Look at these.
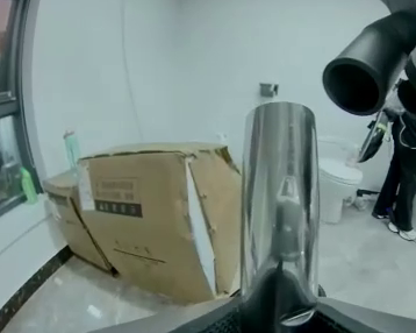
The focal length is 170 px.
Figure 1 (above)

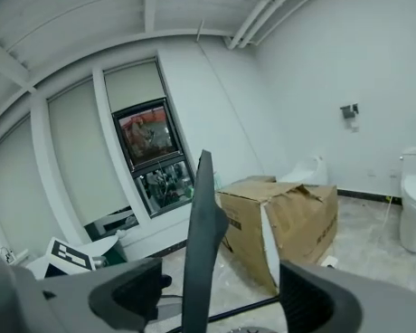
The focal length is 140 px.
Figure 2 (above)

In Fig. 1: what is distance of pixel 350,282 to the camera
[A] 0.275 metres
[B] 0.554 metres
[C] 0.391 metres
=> [B]
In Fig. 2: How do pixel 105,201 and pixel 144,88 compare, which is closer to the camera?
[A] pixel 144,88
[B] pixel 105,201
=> [B]
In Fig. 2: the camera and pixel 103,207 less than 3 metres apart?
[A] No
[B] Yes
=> [B]
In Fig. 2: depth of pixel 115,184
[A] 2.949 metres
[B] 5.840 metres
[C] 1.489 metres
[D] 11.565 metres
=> [C]
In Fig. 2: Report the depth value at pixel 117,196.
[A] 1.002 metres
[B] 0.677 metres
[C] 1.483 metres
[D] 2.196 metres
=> [C]
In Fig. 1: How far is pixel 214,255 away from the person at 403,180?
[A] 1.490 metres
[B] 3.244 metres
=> [A]
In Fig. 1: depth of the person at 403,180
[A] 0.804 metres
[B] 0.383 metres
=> [A]
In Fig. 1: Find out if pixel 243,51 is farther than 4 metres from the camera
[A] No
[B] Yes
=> [A]
